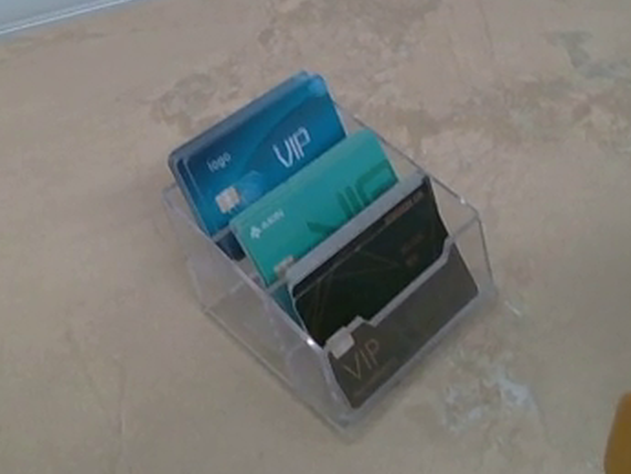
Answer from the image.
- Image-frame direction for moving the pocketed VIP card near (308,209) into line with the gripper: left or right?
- Left.
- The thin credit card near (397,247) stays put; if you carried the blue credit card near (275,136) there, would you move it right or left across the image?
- Right.
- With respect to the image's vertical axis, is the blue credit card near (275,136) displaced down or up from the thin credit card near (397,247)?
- Up.
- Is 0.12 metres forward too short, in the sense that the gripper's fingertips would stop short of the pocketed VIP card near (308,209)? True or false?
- True.
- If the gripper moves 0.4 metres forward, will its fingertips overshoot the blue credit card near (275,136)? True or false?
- True.
